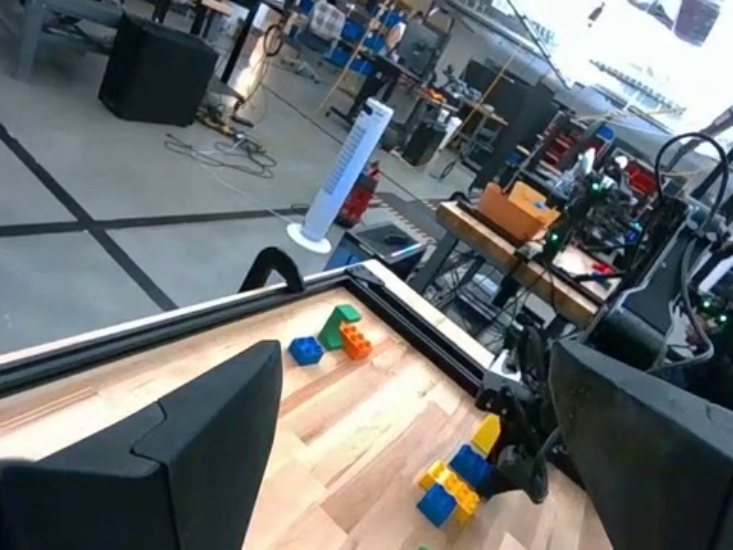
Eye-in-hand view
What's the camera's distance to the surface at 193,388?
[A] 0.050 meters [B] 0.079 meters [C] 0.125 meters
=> [B] 0.079 meters
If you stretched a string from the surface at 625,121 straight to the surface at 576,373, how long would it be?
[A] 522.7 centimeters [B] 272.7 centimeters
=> [A] 522.7 centimeters
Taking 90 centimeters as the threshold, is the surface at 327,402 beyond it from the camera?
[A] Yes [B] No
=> [B] No
